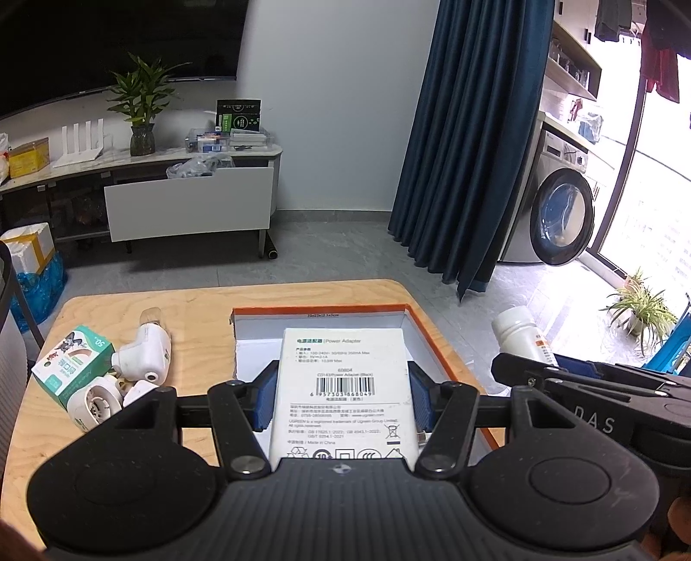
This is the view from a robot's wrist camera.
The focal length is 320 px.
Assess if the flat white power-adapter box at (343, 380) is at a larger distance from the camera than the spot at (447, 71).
no
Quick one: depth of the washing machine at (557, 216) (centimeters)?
142.3
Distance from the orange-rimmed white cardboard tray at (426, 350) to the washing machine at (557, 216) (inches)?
61.3
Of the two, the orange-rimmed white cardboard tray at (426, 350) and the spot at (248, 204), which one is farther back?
spot at (248, 204)
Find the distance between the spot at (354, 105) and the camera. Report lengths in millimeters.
1389
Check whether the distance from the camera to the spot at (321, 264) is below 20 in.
no
